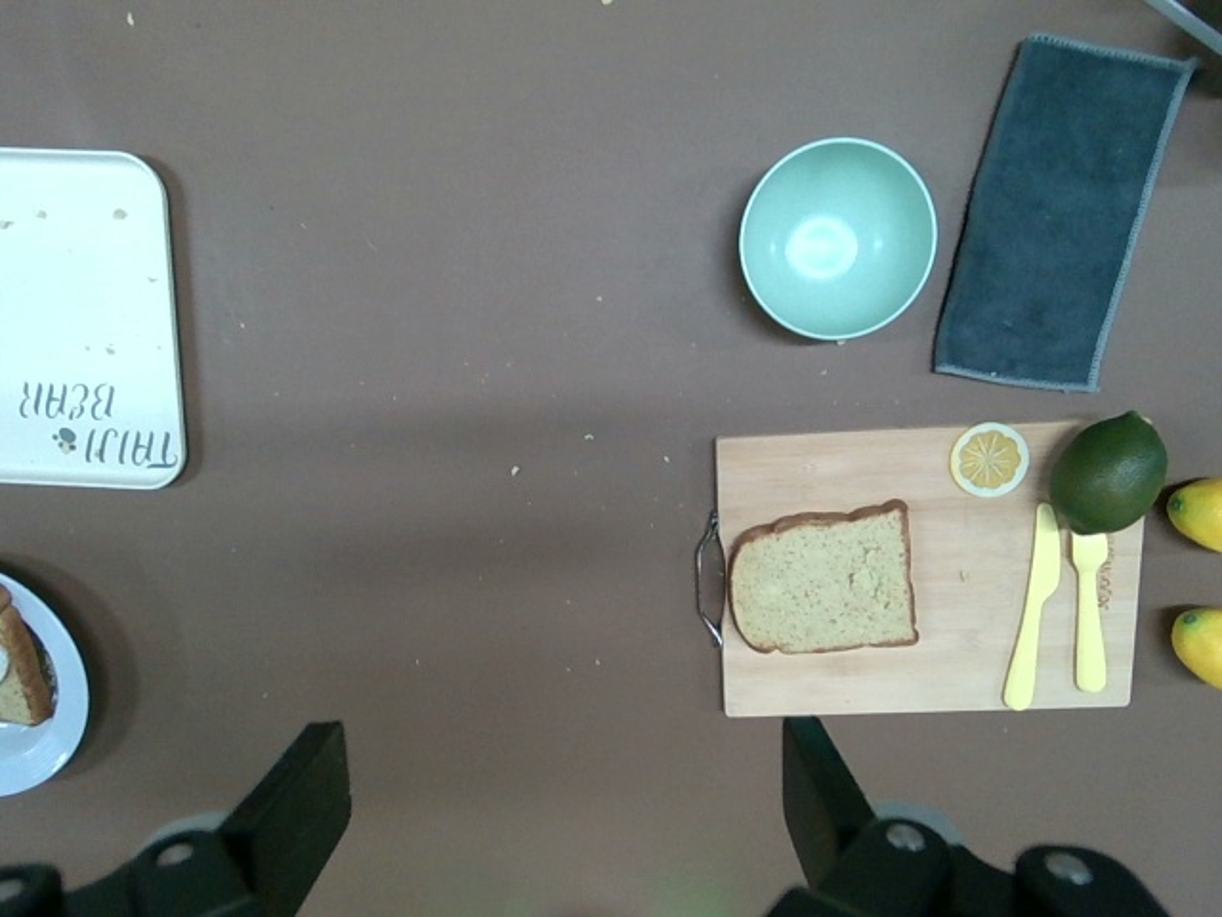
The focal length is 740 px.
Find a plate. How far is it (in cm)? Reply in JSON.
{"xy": [90, 381], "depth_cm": 60.2}
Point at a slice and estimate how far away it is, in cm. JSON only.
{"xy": [821, 581], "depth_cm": 57.1}
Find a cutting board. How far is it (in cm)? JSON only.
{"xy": [969, 539], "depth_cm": 57.6}
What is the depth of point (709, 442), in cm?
58.5
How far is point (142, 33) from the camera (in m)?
0.549
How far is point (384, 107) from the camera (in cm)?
54.9
